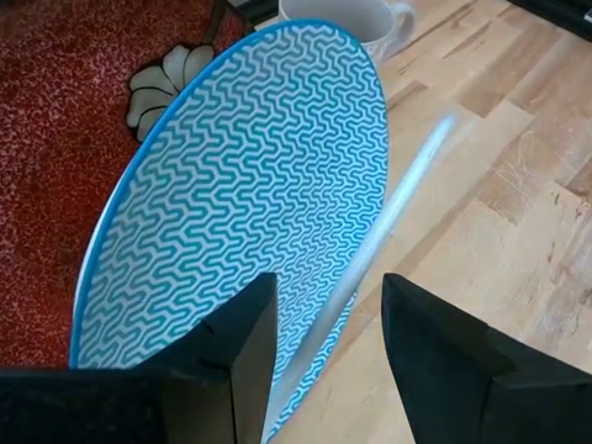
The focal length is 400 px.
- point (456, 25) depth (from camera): 55.0 centimetres
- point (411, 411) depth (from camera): 8.6 centimetres
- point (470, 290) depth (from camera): 32.2 centimetres
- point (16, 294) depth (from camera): 15.8 centimetres
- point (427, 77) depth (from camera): 47.3 centimetres
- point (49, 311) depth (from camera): 17.3 centimetres
